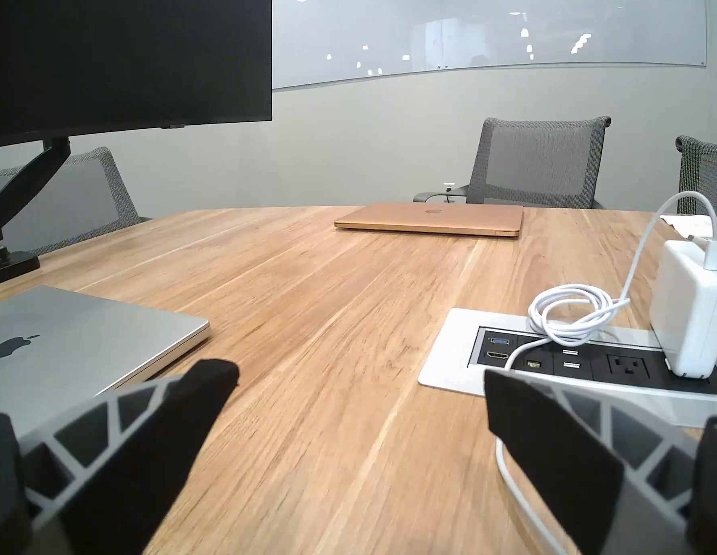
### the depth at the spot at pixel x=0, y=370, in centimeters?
Roughly 27.2 centimeters.

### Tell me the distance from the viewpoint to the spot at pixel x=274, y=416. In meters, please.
Roughly 0.245 meters.

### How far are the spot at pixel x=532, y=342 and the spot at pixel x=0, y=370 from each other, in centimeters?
Roughly 42.3 centimeters.

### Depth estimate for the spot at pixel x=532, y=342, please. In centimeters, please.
Roughly 29.0 centimeters.

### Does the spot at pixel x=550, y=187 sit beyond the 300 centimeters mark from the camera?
No.

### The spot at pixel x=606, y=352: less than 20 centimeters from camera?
No.

